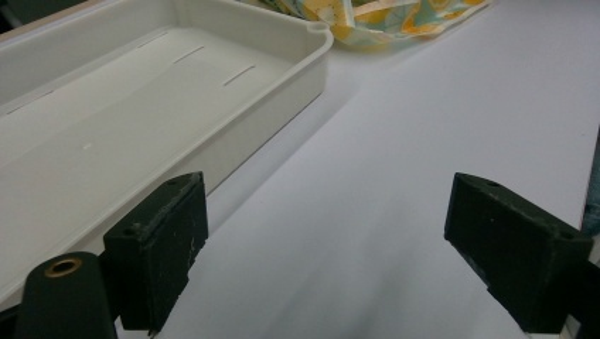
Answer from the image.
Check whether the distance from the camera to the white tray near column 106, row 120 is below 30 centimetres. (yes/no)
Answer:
Yes
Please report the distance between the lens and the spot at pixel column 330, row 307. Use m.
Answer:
The spot at pixel column 330, row 307 lies at roughly 0.139 metres from the camera.
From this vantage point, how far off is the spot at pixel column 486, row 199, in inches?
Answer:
From the lens, the spot at pixel column 486, row 199 is about 3.2 inches away.
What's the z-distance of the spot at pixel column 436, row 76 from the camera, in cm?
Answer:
From where the picture was taken, the spot at pixel column 436, row 76 is about 24.2 centimetres away.
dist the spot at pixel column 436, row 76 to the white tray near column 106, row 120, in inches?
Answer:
The actual distance between the spot at pixel column 436, row 76 and the white tray near column 106, row 120 is close to 10.0 inches.
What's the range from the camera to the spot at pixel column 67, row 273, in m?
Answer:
From where the picture was taken, the spot at pixel column 67, row 273 is about 0.060 metres away.
